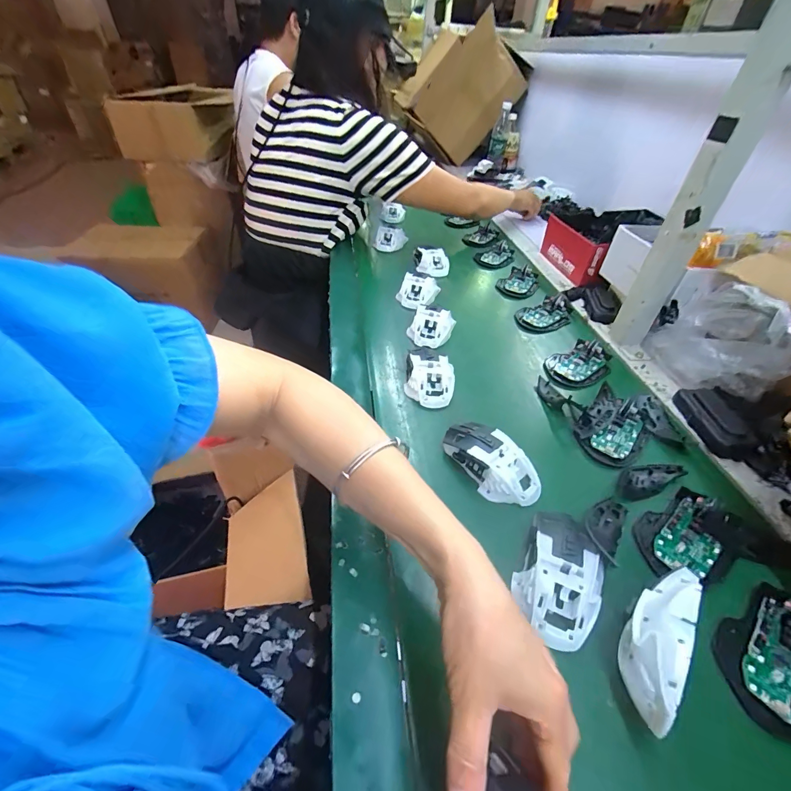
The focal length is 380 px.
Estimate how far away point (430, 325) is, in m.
0.589
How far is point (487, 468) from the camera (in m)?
0.394
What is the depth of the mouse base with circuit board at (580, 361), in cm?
57.0
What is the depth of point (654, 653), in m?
0.261
